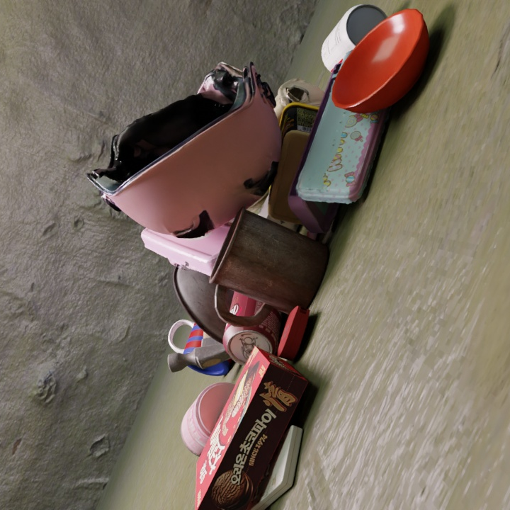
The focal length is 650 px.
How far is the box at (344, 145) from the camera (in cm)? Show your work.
Endpoints: (346, 59), (294, 213)
Physical size ~ 18.2 cm
Size in pixels = sqrt((346 - 294)**2 + (213 - 59)**2) = 163 px
Distance from the camera = focal length * physical size / size in pixels = 650 * 18.2 / 163 = 72.6 cm
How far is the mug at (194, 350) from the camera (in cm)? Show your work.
Endpoints: (168, 363), (233, 363)
Physical size ~ 10.2 cm
Size in pixels = 233 - 168 = 65 px
Distance from the camera = focal length * physical size / size in pixels = 650 * 10.2 / 65 = 102.0 cm
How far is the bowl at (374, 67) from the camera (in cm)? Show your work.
Endpoints: (334, 104), (423, 15)
Physical size ~ 12.8 cm
Size in pixels = sqrt((423 - 334)**2 + (104 - 15)**2) = 126 px
Distance from the camera = focal length * physical size / size in pixels = 650 * 12.8 / 126 = 66.0 cm
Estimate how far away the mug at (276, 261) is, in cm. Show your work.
Endpoints: (222, 244), (320, 285)
Physical size ~ 11.5 cm
Size in pixels = sqrt((320 - 222)**2 + (285 - 244)**2) = 106 px
Distance from the camera = focal length * physical size / size in pixels = 650 * 11.5 / 106 = 70.5 cm
